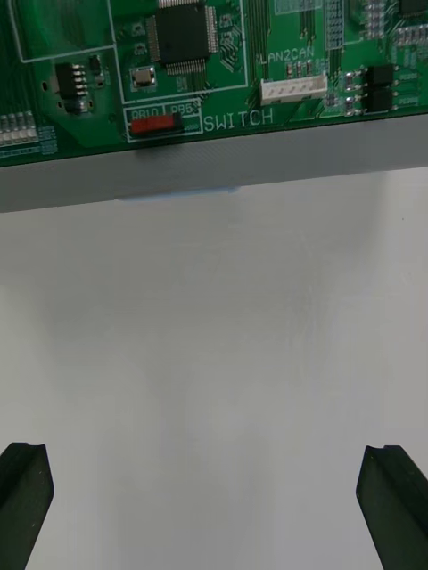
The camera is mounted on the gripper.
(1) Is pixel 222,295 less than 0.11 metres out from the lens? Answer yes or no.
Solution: no
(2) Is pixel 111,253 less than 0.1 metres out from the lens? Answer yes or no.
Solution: no
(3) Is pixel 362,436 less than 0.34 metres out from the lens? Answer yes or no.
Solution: yes
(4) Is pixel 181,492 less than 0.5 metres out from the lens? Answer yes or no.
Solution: yes
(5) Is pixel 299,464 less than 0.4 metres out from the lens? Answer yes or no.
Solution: yes
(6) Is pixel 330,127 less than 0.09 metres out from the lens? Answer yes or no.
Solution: yes
